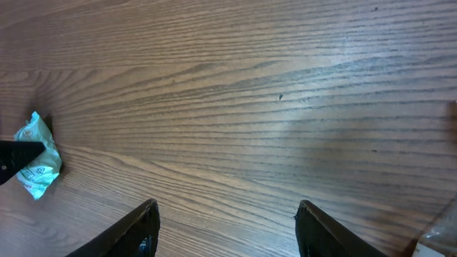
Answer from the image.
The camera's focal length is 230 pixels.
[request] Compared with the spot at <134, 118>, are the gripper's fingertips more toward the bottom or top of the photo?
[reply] bottom
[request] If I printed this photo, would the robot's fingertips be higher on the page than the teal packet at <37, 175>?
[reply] no
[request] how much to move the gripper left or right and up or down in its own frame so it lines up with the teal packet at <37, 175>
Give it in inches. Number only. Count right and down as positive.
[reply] (-11.8, 5.8)
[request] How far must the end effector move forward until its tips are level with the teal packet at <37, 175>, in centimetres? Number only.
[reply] 22.4
